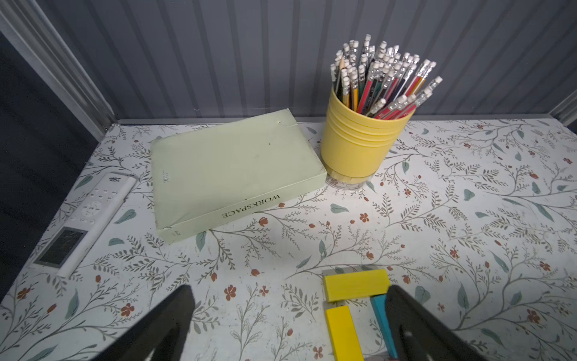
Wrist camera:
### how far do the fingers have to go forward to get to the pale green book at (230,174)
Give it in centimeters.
24.0 centimeters.

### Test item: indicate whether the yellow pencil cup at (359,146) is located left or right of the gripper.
Right.

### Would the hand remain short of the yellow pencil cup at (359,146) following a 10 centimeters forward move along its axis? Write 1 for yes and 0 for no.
1

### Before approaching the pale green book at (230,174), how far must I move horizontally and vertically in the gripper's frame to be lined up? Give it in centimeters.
Left by 9.5 centimeters; down by 5.7 centimeters.

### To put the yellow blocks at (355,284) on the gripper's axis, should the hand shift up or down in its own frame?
Down.

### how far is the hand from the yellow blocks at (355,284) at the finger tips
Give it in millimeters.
218 millimeters.

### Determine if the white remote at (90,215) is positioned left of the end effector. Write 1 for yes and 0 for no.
1

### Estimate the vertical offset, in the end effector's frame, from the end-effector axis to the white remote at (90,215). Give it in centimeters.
Down by 9.6 centimeters.

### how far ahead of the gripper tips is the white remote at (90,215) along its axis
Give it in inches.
7.5 inches.

